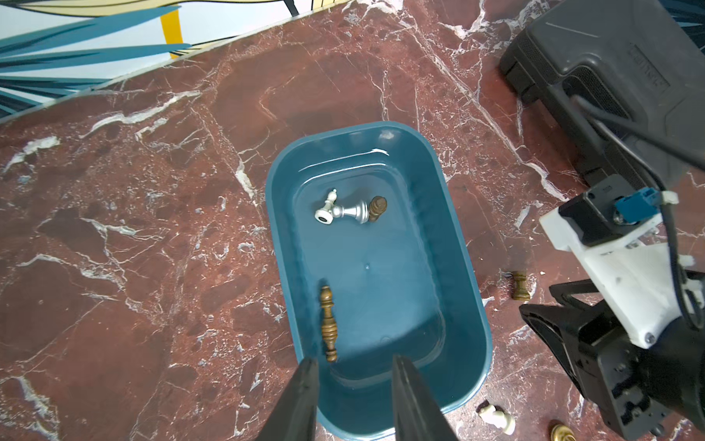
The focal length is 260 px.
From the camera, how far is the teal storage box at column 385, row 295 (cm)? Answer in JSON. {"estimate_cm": 28.7}
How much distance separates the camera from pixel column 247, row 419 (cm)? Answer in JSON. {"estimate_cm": 25.7}
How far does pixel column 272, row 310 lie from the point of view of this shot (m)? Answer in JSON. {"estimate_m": 0.276}
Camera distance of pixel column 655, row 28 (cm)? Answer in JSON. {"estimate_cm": 31.2}
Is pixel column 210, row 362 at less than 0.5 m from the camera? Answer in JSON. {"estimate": true}
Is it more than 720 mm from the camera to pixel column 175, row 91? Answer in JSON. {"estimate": false}
